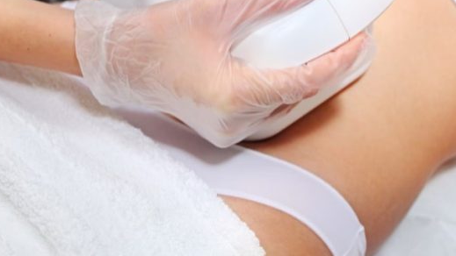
In camera coordinates, the clear vinyl glove located at (202, 55) has a depth of 60.7 cm.
